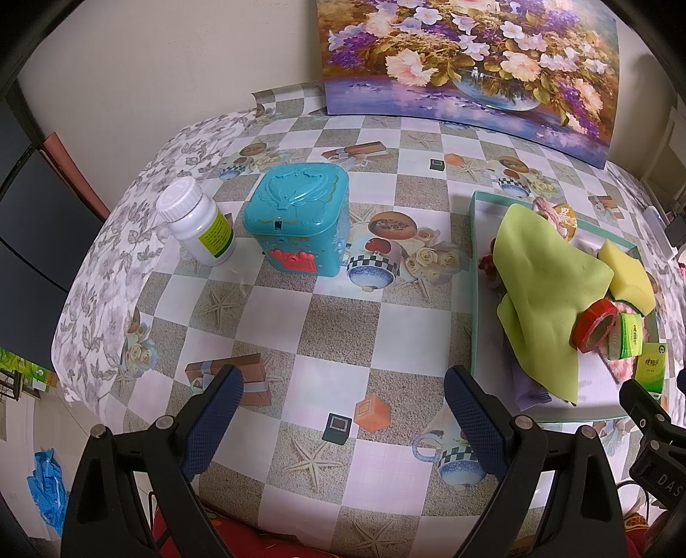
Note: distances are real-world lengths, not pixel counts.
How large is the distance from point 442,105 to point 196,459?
1.714 ft

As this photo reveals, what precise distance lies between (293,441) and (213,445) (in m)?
0.138

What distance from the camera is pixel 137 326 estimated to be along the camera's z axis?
0.875ft

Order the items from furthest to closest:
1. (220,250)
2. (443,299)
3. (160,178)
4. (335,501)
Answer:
(160,178), (220,250), (443,299), (335,501)

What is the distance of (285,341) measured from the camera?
234mm

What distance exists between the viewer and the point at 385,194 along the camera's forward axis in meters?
0.299

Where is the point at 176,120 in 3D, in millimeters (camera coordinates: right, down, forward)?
(-488, -513, 533)

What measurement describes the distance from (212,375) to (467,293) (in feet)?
0.853

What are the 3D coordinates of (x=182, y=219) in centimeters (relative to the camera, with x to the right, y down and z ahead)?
(-15.7, -7.3, 21.7)

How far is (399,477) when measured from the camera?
170mm

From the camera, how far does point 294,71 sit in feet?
1.370

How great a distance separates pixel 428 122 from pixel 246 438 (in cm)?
51.7

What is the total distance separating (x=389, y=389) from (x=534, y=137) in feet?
1.638

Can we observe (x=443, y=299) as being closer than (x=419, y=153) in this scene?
Yes

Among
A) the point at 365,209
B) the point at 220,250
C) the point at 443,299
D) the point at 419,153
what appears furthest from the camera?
the point at 419,153

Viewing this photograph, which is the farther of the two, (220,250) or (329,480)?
(220,250)

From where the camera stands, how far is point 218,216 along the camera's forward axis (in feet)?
0.820

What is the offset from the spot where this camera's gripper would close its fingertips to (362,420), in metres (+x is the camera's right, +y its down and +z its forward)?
(0.017, 0.067, 0.065)

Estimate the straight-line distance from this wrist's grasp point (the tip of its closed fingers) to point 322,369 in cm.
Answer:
9.5

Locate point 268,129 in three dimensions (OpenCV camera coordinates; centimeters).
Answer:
(-14.2, -31.8, 42.2)

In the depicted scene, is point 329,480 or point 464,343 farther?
point 464,343

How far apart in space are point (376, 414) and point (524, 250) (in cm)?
18.6

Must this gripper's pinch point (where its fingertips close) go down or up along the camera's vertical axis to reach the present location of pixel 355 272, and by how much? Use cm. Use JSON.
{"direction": "up", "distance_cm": 5.7}

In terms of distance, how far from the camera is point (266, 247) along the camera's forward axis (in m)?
0.220

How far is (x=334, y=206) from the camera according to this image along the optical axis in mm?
190

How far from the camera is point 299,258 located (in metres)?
0.223

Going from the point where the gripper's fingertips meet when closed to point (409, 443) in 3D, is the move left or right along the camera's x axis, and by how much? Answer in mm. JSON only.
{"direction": "right", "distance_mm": 55}
